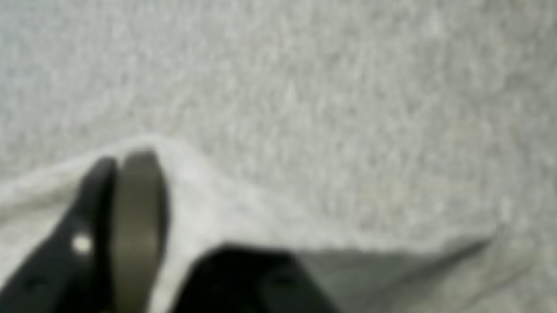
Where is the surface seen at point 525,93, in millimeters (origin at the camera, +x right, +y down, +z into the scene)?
(73, -18, 197)

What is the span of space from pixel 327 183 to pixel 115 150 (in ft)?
0.26

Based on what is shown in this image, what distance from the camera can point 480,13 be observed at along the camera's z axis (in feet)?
0.69

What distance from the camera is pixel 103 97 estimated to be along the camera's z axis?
0.22 metres

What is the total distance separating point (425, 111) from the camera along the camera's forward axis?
0.20m

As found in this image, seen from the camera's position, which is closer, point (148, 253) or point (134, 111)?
point (148, 253)

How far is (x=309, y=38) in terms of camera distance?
0.22 meters

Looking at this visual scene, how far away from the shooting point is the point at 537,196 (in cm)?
18.4

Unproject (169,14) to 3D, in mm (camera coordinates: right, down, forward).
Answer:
(-45, -56, 233)

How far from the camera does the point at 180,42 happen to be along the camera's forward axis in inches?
8.94

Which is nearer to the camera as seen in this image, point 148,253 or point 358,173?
point 148,253

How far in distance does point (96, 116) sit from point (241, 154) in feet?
0.20

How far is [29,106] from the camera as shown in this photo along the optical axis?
9.02 inches

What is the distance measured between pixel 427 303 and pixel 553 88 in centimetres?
7.7

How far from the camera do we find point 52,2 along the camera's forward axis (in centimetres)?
24.8

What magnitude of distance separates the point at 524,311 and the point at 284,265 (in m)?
0.11

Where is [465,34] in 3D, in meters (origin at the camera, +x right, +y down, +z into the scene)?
(0.058, -0.038, 0.208)

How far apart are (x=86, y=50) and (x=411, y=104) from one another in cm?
12.9

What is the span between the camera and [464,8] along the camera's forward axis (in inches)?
8.31

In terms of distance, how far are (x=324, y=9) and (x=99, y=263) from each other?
155mm
